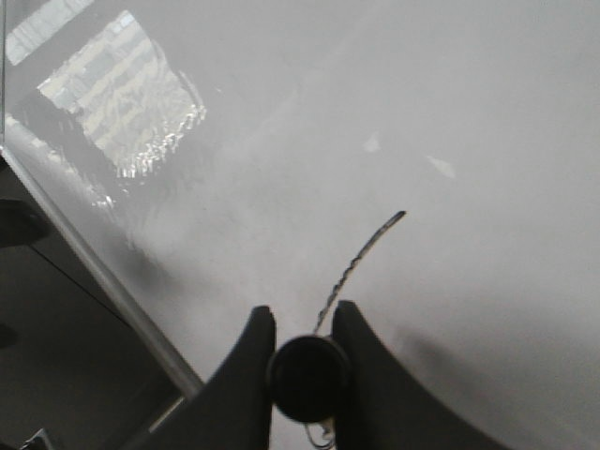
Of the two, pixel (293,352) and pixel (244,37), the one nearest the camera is pixel (293,352).
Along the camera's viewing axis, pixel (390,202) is 186 mm out.
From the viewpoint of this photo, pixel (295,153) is 221 mm away.
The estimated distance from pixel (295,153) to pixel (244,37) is 72 mm.
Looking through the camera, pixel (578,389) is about 143 mm away.
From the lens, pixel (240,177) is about 254 mm away.
